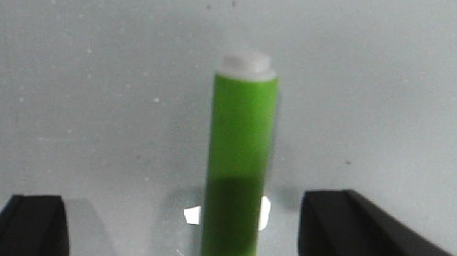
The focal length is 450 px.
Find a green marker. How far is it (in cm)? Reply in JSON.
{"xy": [246, 83], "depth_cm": 10.7}
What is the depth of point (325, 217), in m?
0.101
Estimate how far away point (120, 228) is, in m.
0.131
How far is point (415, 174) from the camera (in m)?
0.128
